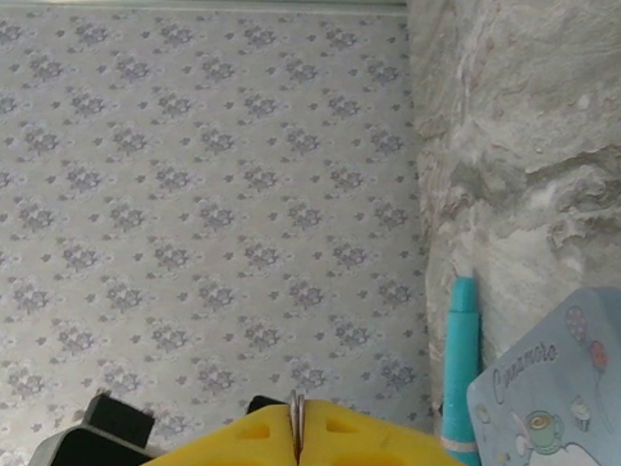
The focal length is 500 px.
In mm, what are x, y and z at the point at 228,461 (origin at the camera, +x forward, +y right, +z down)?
(71, -12, 33)

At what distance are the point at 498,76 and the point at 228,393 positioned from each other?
1.698 ft

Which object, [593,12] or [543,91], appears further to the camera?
[543,91]

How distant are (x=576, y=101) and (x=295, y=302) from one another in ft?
1.495

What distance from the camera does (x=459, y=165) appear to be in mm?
575

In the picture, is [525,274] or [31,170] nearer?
[525,274]

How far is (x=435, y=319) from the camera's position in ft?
2.142

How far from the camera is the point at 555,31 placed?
1.285 ft

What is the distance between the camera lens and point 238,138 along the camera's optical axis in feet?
2.465

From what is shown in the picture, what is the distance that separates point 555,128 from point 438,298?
0.300 meters

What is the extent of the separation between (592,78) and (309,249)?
17.72 inches

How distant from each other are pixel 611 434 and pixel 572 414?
27 mm

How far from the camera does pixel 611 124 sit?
1.084ft

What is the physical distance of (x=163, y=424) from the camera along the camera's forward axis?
0.674 metres

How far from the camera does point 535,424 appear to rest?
284mm

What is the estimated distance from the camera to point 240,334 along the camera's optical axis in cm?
70.3

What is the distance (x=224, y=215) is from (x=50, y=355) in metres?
0.310

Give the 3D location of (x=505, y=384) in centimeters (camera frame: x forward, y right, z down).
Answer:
(31.7, 12.3, 9.6)

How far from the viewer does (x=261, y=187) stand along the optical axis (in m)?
0.743

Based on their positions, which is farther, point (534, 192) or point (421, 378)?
point (421, 378)

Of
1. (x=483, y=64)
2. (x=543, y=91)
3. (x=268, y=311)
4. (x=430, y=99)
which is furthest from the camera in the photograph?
(x=268, y=311)

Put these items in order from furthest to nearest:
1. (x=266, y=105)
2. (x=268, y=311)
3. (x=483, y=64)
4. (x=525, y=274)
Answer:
(x=266, y=105) > (x=268, y=311) > (x=483, y=64) > (x=525, y=274)

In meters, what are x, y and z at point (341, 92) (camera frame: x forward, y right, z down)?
(0.779, 0.047, -0.217)
